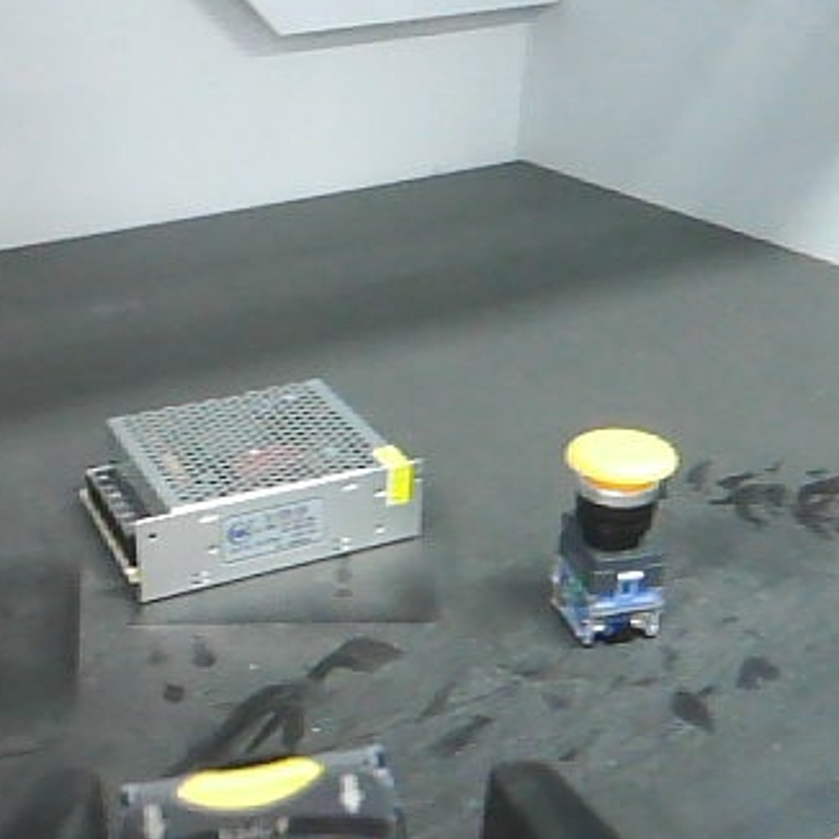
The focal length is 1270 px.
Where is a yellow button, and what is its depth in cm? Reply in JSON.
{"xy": [626, 461], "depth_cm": 46.4}
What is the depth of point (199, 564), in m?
0.527
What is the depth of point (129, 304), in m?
0.837
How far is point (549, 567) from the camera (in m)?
0.544
